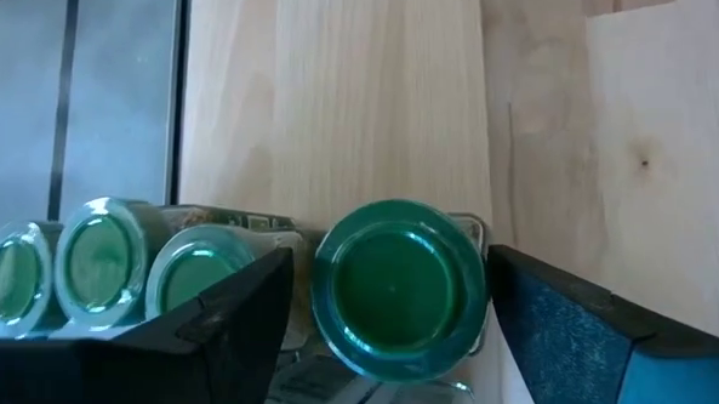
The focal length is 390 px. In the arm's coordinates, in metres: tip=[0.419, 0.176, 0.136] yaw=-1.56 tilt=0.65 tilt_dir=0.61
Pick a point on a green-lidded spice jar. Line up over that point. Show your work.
Green-lidded spice jar: pixel (399, 280)
Spot straight below the gripper: (392, 261)
Offset right in the image ≈ 0.006 m
Offset up in the image ≈ -0.004 m
Image right, in the arm's axes = (cos(yaw), sin(yaw)) = (cos(-1.56), sin(-1.56)) = (0.011, -1.000)
Image up, in the arm's axes = (-sin(yaw), cos(yaw)) = (1.000, 0.011)
Move = offset right * image right + offset up * image up = 0.006 * (0.011, -1.000) + (-0.004) * (1.000, 0.011) = (-0.004, -0.006) m
New position = tip + move = (0.419, 0.176) + (-0.004, -0.006) = (0.415, 0.170) m
Distance to move = sqrt((-0.004)^2 + (-0.006)^2) = 0.007 m
Lined up already (within 0.02 m)? 0.007 < 0.02, so yes
